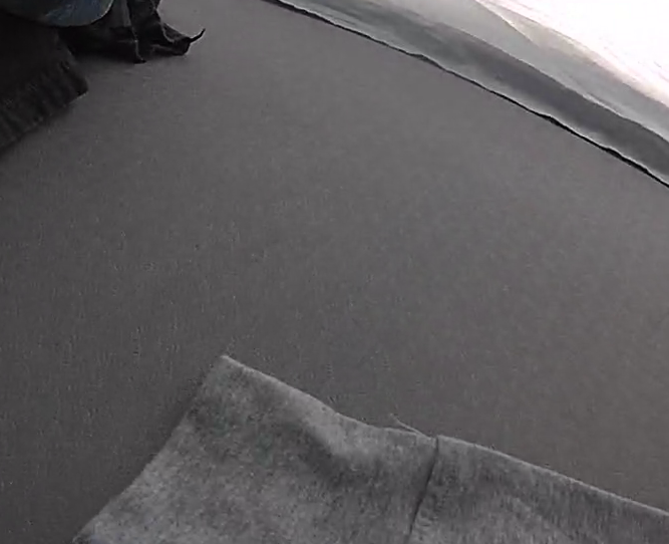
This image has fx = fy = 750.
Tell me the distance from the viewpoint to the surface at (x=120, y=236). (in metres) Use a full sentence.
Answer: The distance between the lens and the surface at (x=120, y=236) is 0.287 metres.
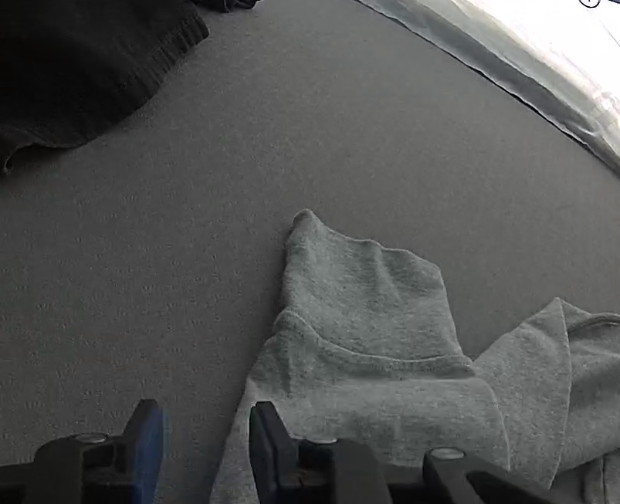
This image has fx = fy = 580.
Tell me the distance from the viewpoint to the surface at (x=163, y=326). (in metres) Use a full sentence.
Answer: The distance between the lens and the surface at (x=163, y=326) is 0.244 metres.
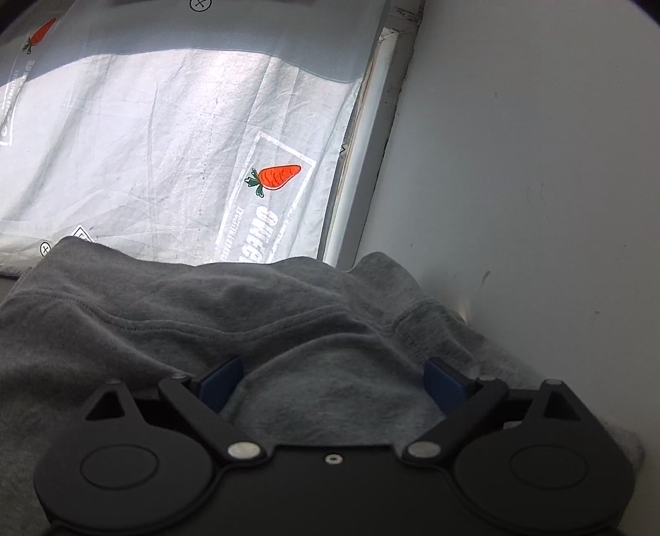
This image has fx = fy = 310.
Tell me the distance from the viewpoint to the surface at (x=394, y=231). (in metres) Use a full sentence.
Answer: The distance between the lens and the surface at (x=394, y=231) is 0.332 metres.
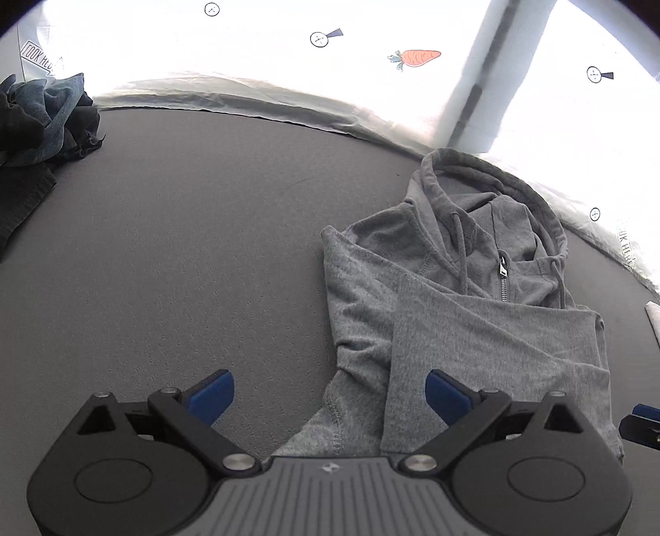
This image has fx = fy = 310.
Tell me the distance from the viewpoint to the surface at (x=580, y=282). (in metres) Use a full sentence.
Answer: The distance between the lens and the surface at (x=580, y=282) is 0.339 metres.
